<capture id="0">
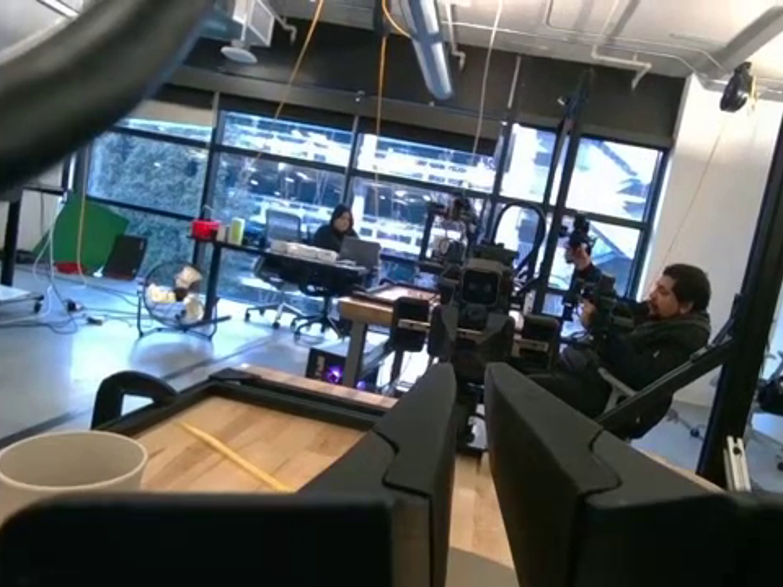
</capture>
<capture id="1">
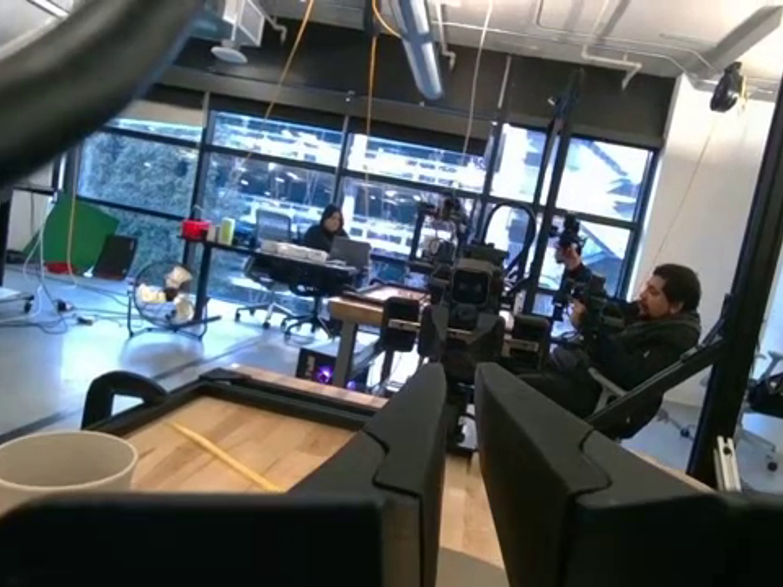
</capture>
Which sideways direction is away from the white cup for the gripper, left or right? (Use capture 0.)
right
